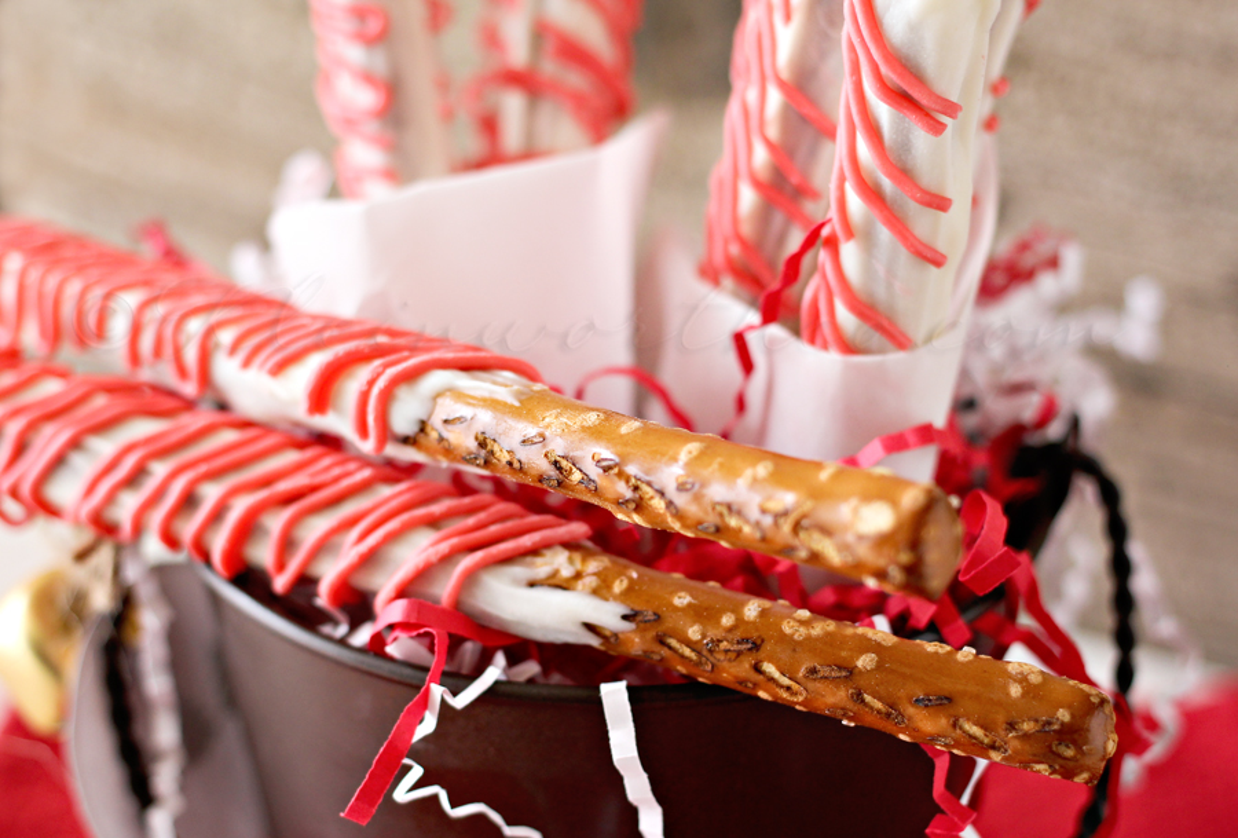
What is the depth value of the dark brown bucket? By my estimate, the dark brown bucket is 14.8cm from the camera.
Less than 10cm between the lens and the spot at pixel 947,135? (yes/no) no
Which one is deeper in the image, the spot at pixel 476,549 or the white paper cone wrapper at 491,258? Of the two, the white paper cone wrapper at 491,258 and the spot at pixel 476,549, the farther is the white paper cone wrapper at 491,258.
